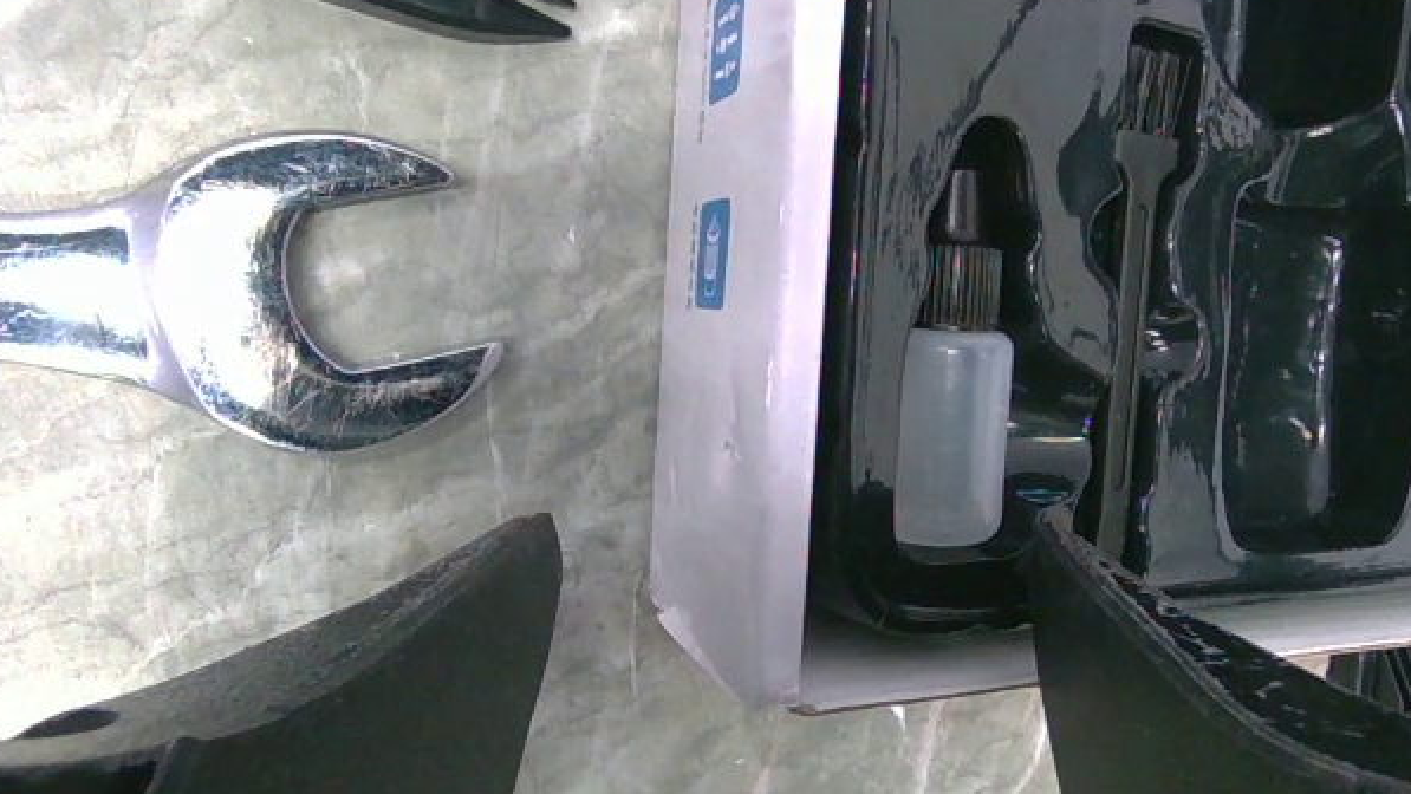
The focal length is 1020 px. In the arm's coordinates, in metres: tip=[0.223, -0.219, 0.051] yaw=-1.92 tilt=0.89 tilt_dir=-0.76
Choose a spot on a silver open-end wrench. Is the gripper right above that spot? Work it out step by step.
Silver open-end wrench: pixel (128, 289)
Spot straight below the gripper: (789, 544)
Gap right in the image ≈ -0.085 m
Gap up in the image ≈ 0.036 m
Image right, in the arm's axes = (cos(yaw), sin(yaw)) = (cos(-1.92), sin(-1.92)) = (-0.342, -0.940)
Image up, in the arm's axes = (-sin(yaw), cos(yaw)) = (0.940, -0.342)
Move = gap right · image right + gap up · image up = -0.085 · (-0.342, -0.940) + 0.036 · (0.940, -0.342) = (0.063, 0.068) m
Goal = tip + move = (0.223, -0.219) + (0.063, 0.068) = (0.286, -0.151) m
Length of the move = √(0.063² + 0.068²) = 0.093 m
Lined up (within 0.02 m)? 0.093 ≥ 0.02, so no
